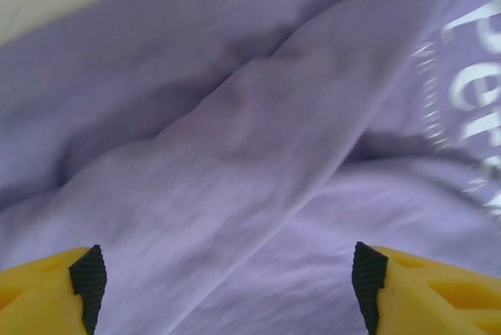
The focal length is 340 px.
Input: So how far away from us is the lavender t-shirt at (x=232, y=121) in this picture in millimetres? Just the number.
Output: 166
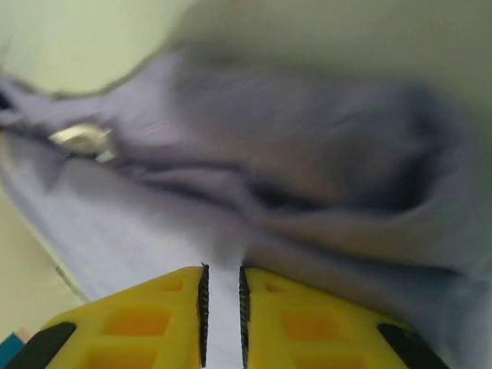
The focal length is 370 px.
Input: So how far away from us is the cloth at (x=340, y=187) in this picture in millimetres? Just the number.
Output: 71
